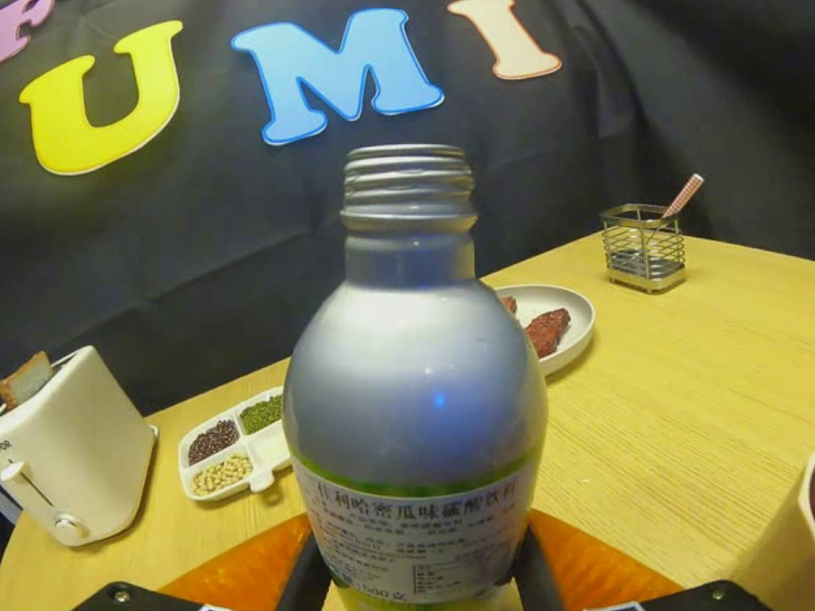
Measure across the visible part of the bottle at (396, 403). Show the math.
Physical size ≈ 5.6 cm
Edge pixels: (284, 403), (546, 403)
Apparent size = 546 − 284 = 262 px
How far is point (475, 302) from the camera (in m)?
0.086
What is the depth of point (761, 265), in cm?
44.0
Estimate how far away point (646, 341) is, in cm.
36.3
